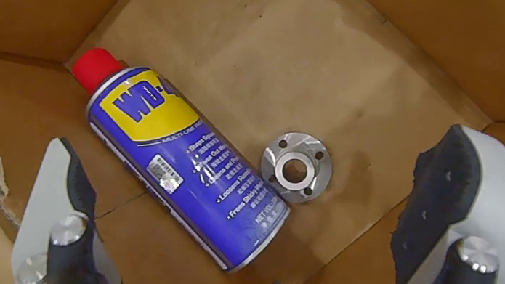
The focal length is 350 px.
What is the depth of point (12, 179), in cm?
17.2
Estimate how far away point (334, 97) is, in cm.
27.5
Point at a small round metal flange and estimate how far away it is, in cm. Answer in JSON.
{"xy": [296, 171], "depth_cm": 27.2}
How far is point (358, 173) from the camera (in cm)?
27.4
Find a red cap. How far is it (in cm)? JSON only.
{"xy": [97, 69], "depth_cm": 25.9}
